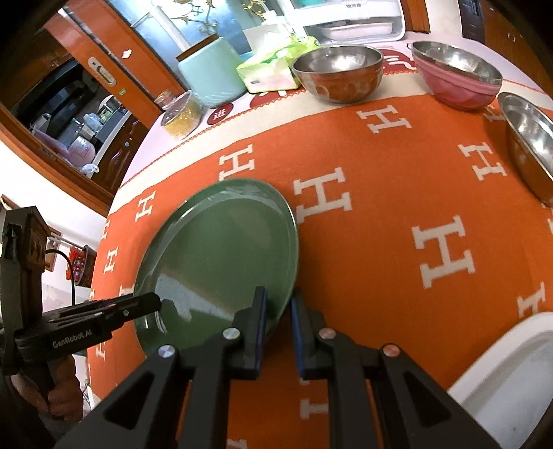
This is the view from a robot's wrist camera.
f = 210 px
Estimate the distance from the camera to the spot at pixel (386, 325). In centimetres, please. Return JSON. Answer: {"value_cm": 11.3}
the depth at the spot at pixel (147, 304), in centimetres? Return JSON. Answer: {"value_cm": 15.6}
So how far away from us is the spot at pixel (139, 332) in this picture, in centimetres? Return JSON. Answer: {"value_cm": 14.6}
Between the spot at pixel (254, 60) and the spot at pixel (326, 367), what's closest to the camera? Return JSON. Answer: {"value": "spot at pixel (326, 367)"}
